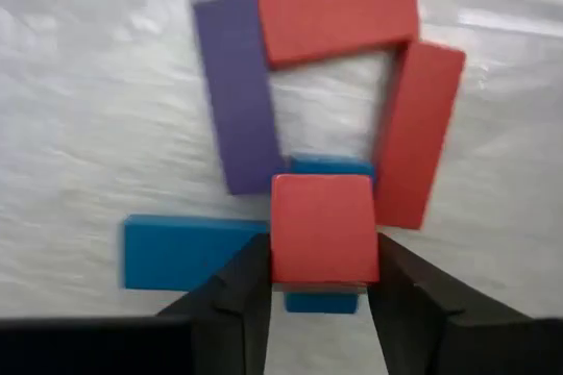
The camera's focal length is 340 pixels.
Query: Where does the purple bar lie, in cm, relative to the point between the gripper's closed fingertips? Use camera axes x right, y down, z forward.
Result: [-3.2, -5.2, 2.1]
